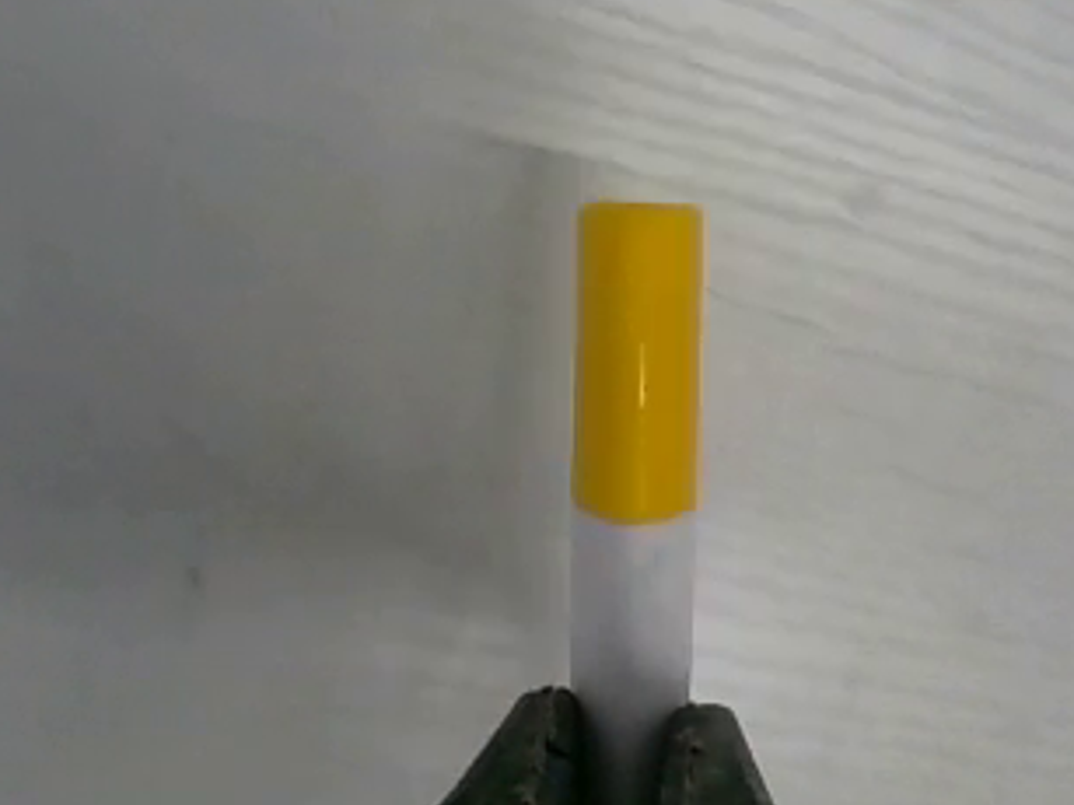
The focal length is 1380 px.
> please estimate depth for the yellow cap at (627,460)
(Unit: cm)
13 cm
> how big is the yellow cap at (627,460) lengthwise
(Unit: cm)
3 cm
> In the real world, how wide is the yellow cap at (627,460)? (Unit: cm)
1 cm
